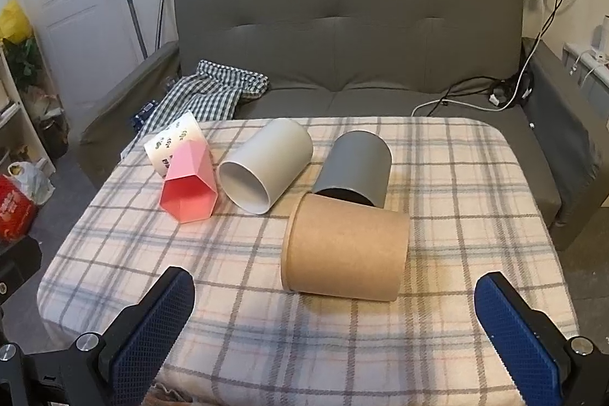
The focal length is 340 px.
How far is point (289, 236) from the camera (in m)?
0.231
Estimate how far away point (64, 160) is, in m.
1.468
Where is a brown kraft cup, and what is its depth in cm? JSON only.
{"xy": [344, 254], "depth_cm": 22.9}
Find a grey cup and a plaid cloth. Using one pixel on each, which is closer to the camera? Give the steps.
Grey cup: pixel (355, 168), depth ≈ 30.6 cm
Plaid cloth: pixel (446, 190), depth ≈ 36.8 cm
Compare the depths: 30.6 < 36.8
Closer: grey cup
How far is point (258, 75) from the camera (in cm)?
103.9
